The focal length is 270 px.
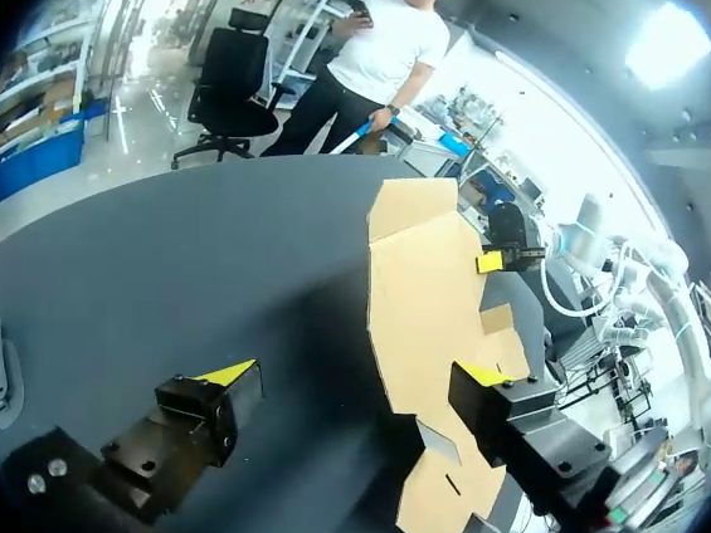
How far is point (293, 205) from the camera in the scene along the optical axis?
390 millimetres

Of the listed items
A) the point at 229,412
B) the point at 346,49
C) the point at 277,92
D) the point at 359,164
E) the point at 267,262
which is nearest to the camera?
the point at 229,412

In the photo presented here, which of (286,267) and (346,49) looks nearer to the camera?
(286,267)

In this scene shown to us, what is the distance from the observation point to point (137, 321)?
175mm

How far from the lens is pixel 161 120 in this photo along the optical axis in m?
1.591

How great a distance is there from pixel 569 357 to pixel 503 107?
12.676 ft

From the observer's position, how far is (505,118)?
10.848 ft

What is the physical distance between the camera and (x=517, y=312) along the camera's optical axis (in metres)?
0.541

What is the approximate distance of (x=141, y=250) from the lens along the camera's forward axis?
21.7 centimetres

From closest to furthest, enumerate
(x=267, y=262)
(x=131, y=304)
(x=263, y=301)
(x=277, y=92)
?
(x=131, y=304), (x=263, y=301), (x=267, y=262), (x=277, y=92)

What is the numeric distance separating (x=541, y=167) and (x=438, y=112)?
1.902 m

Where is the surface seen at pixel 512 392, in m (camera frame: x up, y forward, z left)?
(-0.040, 0.067, -0.051)

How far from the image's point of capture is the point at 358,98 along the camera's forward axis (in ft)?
3.587

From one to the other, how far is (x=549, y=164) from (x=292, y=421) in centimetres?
458.1

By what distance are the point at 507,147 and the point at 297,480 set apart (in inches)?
182.35

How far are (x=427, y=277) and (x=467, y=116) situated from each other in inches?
184.15

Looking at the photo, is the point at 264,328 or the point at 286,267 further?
the point at 286,267

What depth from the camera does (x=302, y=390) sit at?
8.63 inches

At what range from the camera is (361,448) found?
203 mm

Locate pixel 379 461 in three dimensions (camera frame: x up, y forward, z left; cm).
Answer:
(-18.4, 19.9, -2.3)

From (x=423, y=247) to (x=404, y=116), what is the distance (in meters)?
1.506

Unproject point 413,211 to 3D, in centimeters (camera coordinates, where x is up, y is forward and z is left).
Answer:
(4.9, 22.8, -5.1)

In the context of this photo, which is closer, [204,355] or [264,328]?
[204,355]
